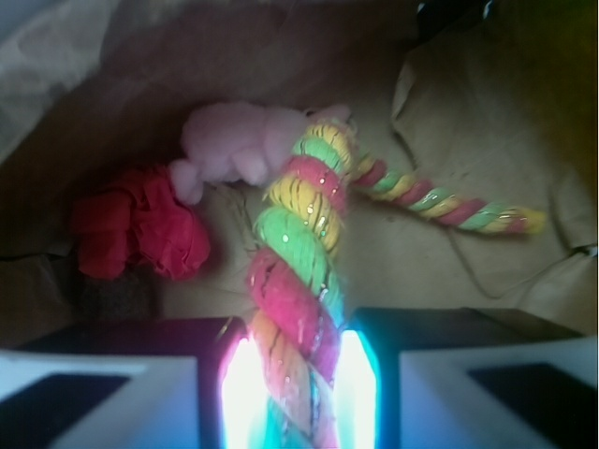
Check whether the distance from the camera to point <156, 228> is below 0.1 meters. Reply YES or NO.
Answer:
NO
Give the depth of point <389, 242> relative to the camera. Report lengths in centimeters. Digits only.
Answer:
18.5
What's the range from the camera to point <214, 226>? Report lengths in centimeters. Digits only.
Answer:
18.4
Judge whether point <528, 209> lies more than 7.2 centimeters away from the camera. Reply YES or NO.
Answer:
YES
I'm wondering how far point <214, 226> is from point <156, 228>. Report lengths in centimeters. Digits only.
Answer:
4.1
